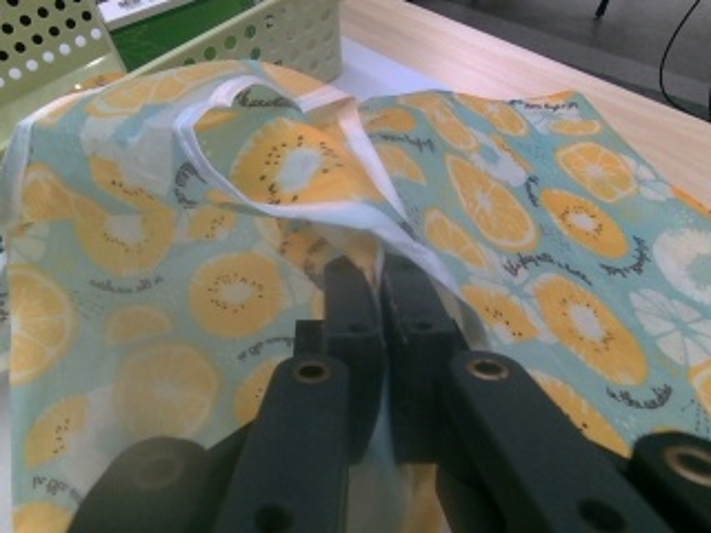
- please estimate depth for point (x=454, y=114)
Measure in cm. Answer in JSON.
- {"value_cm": 30.1}
- I want to know how far point (x=605, y=232) is from the camera. Measure in cm. Answer in JSON.
- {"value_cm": 25.6}
- what's the real distance point (x=638, y=65) to point (x=632, y=276)
Measure in cm. Answer in JSON.
- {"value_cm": 137.1}
- Judging by depth only, is point (x=632, y=276) nearer to the viewer than point (x=638, y=65)? Answer in JSON.
- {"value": true}
- For this image, is point (x=378, y=478) less than 4.1 cm away from the camera? Answer in JSON.
- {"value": false}
